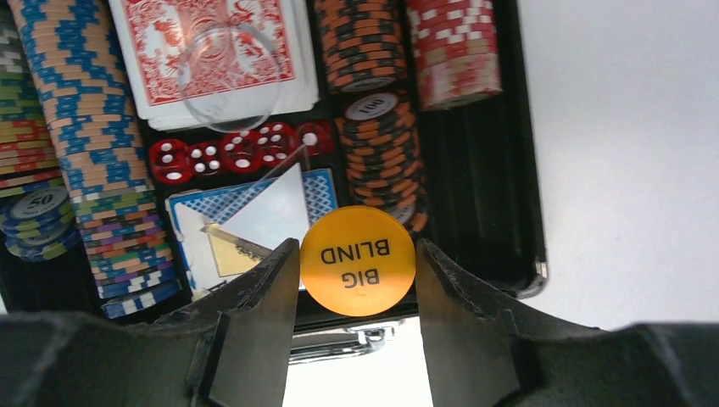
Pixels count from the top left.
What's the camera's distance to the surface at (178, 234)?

19.6 centimetres

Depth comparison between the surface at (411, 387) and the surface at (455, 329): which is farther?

the surface at (411, 387)

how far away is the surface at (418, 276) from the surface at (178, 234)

13.4 centimetres

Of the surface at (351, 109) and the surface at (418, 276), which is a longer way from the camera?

the surface at (351, 109)

